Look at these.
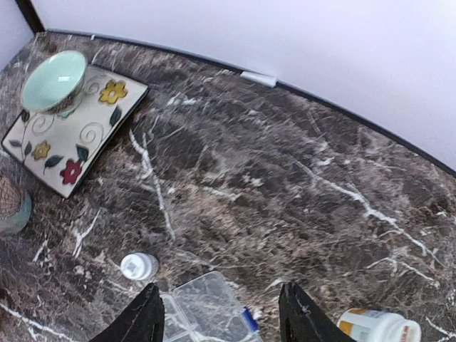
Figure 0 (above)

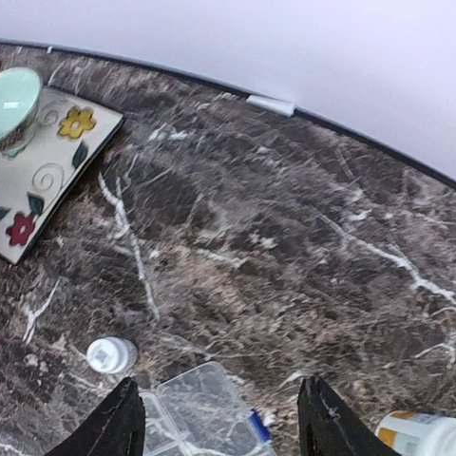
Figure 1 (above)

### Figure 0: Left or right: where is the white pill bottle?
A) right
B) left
A)

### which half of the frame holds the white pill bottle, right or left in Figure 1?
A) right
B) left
A)

